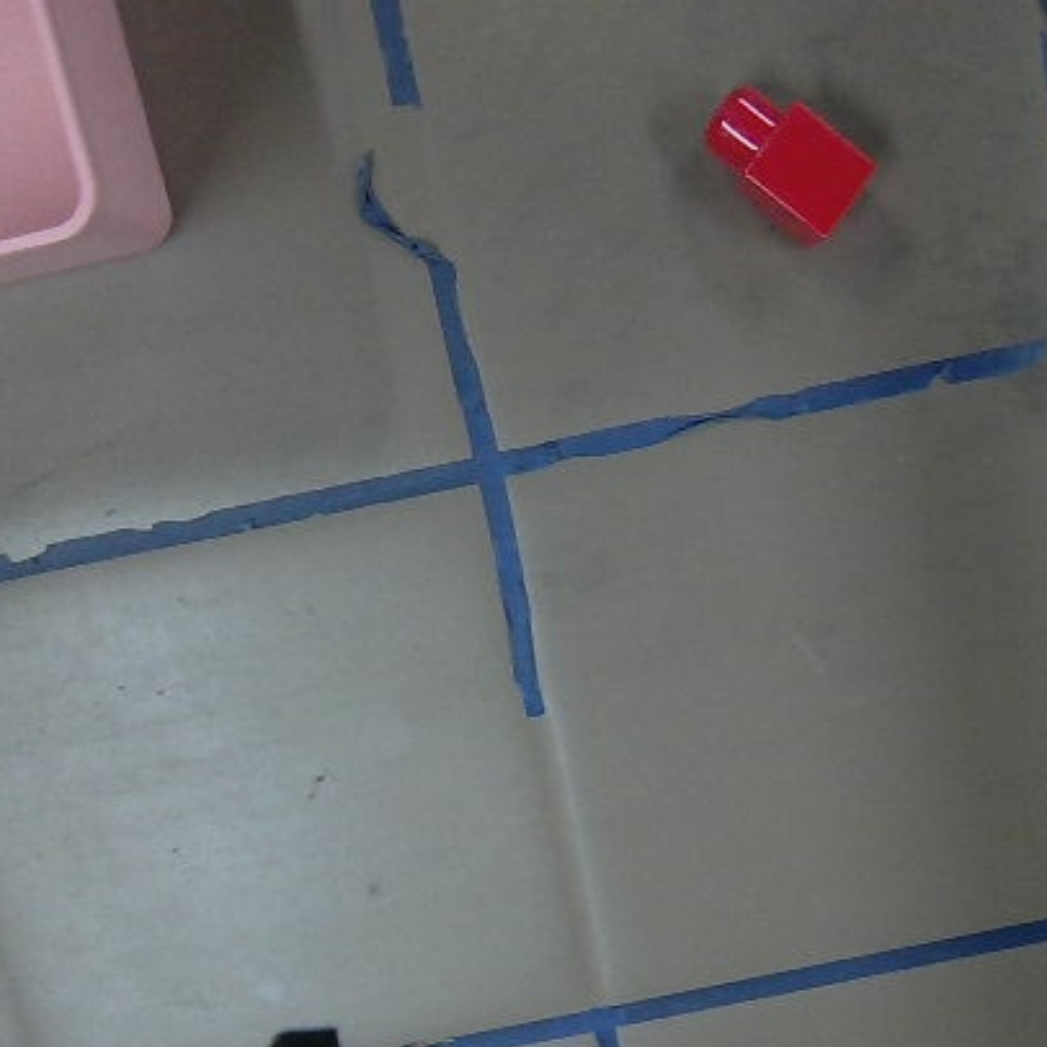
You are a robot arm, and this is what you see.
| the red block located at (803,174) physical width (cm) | 3.5 |
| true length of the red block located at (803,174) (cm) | 5.7 |
